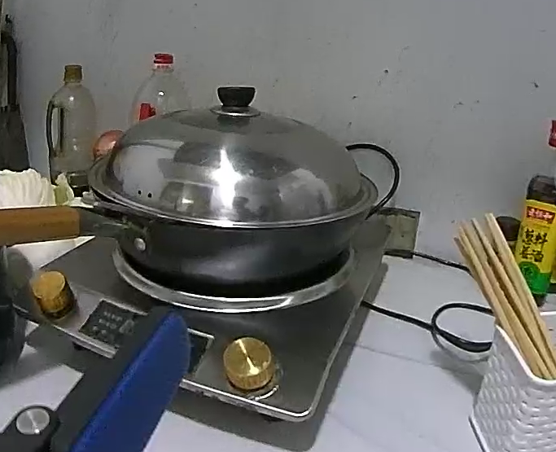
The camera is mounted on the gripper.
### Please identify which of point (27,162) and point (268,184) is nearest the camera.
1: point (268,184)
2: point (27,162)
1

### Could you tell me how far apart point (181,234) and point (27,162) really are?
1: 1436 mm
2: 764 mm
2

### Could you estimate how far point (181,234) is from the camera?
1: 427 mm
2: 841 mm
1

